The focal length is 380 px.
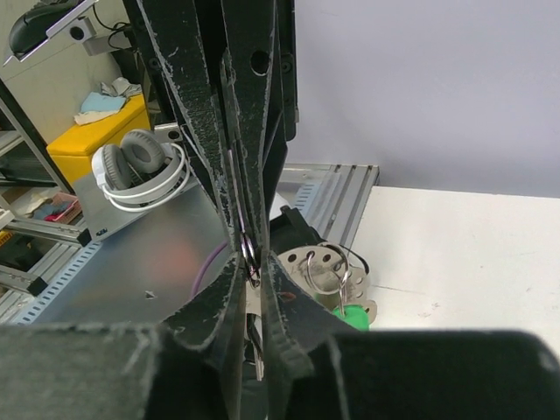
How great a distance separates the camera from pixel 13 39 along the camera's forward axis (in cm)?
49.0

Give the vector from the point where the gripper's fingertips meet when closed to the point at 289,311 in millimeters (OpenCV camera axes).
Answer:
(13, 4, -63)

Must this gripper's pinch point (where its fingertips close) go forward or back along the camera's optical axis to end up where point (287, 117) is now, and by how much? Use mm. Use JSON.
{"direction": "forward", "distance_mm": 46}

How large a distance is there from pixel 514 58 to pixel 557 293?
308 millimetres

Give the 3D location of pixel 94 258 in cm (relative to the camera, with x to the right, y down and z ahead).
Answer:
(-34.7, 9.0, 68.0)

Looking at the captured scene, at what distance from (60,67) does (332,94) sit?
7.723 feet

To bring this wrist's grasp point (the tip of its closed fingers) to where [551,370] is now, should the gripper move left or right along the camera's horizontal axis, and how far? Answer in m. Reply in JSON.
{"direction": "right", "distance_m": 0.033}

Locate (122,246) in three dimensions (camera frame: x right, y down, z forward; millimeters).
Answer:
(-296, 68, 688)

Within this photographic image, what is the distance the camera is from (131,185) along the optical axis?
0.813m

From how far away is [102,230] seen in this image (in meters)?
0.712

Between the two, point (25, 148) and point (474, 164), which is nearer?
point (474, 164)

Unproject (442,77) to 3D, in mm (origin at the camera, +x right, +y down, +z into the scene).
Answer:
(238, -195, 571)

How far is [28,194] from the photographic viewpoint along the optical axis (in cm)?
263.1

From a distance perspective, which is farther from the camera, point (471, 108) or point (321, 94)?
point (321, 94)

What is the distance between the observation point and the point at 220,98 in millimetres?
149

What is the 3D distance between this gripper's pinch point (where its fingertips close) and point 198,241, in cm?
52.1

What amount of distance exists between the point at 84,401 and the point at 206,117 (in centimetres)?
13.1

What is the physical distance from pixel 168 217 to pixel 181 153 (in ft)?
0.441

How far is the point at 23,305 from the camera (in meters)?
0.624

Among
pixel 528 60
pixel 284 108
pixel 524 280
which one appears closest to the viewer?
pixel 284 108

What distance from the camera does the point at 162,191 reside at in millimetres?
728

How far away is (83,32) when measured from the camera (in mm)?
675

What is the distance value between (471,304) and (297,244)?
220mm

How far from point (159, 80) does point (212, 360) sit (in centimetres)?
15.1

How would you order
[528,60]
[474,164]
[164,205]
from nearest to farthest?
[528,60], [474,164], [164,205]

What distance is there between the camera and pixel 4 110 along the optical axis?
2153mm
